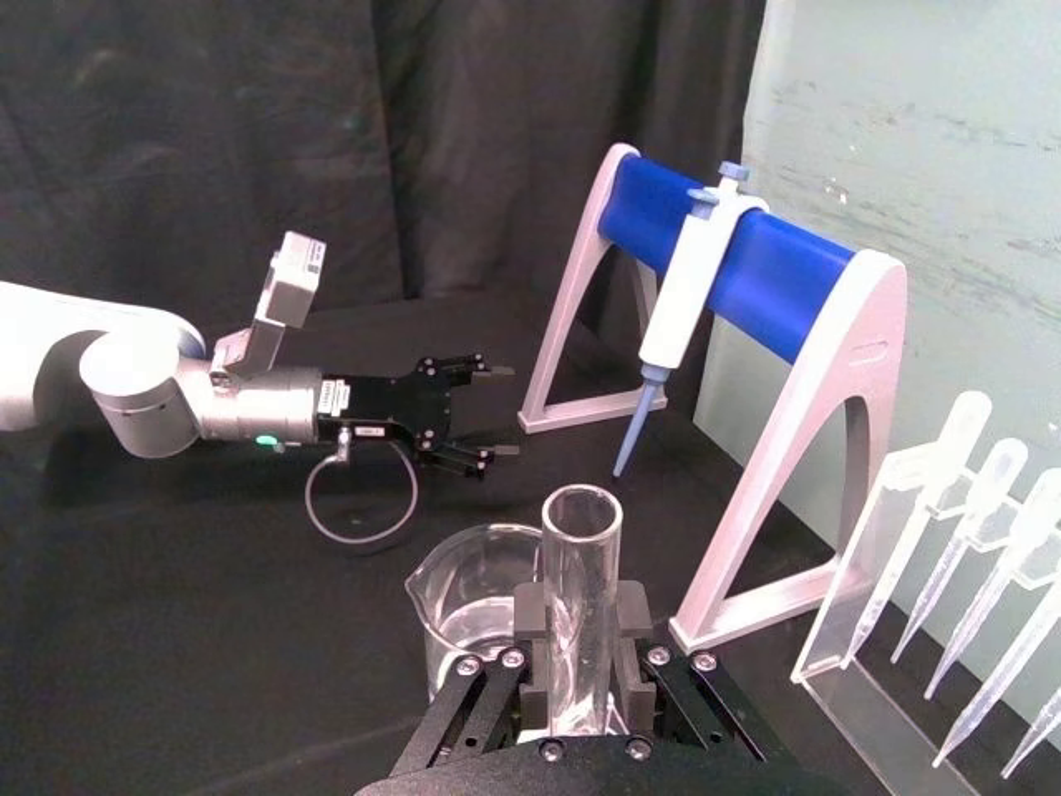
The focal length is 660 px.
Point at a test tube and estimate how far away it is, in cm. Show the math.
Pixel: (581, 513)
Opposite edges: (546, 610), (614, 610)
Span in the image = 614 - 546 = 68 px
Physical span ~ 1.5 cm
Depth = focal length * physical span / span in the image = 660 * 1.5 / 68 = 14.6 cm
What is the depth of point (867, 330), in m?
0.347
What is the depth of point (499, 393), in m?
0.723
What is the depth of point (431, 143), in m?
0.825
